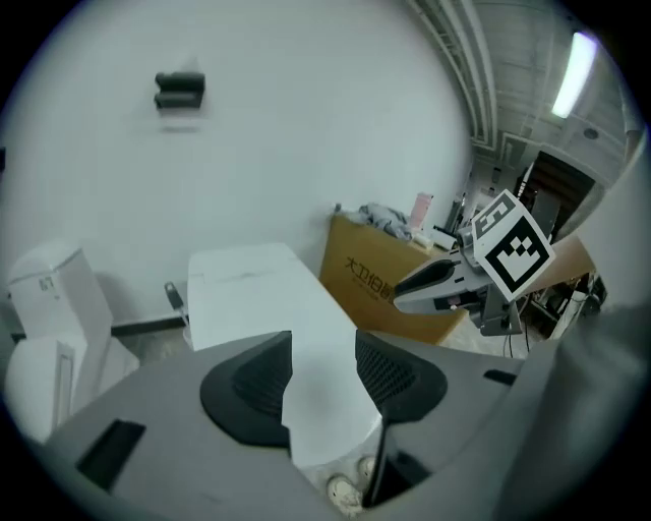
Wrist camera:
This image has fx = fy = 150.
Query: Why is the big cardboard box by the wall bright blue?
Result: It isn't blue; it's brown.
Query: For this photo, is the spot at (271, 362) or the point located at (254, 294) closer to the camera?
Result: The spot at (271, 362)
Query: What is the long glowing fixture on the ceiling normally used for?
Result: Lighting the room
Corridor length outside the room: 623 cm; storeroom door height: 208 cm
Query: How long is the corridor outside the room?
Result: 623 cm
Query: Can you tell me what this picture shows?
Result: A fisheye view from a gripper with two dark textured fingers, looking over a white surface in a room with a pale wall, a cardboard box and another device carrying a black-and-white square marker.
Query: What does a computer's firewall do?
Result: Filters network traffic to block unwanted connections
